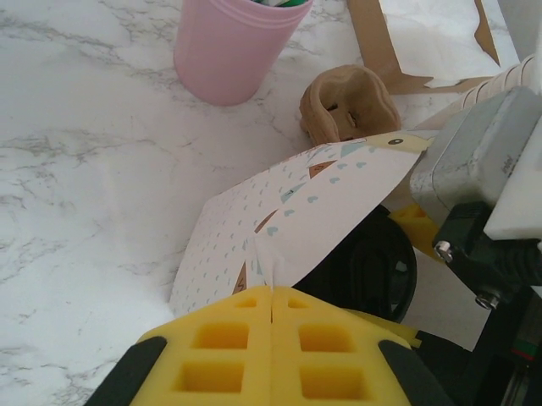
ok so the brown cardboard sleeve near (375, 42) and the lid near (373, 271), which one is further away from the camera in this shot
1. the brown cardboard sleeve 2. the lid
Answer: 1. the brown cardboard sleeve
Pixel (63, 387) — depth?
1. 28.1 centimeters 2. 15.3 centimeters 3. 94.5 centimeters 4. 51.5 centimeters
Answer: 1. 28.1 centimeters
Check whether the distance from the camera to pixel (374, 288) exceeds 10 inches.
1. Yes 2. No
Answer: 2. No
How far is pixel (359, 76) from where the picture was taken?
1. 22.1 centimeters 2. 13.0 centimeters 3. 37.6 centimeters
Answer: 3. 37.6 centimeters
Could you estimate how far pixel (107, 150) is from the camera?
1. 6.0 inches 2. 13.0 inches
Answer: 2. 13.0 inches
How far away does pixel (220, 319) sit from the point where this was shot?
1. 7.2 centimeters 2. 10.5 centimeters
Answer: 1. 7.2 centimeters
